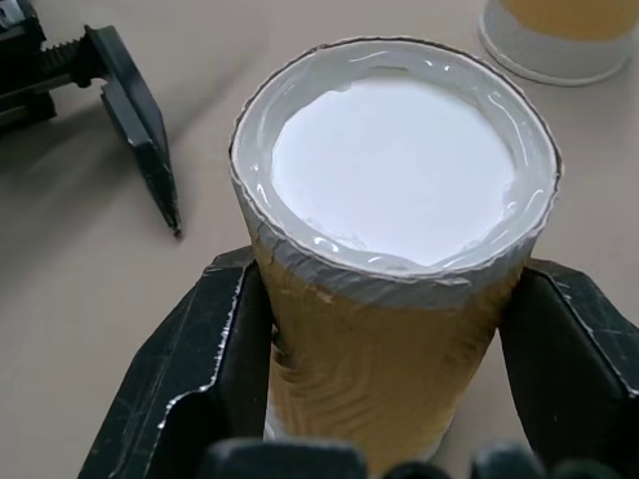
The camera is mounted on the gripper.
point [476, 16] camera range - 9.3 in
more distant: point [422, 274] or point [285, 406] - Point [285, 406]
point [469, 363] depth from viewpoint - 3.4 in
Distance (point [285, 406], point [464, 229]) - 2.0 in
closer to viewer point [496, 101] vs point [202, 360] - Point [202, 360]
sensor-to-point [464, 229] distance - 2.9 in
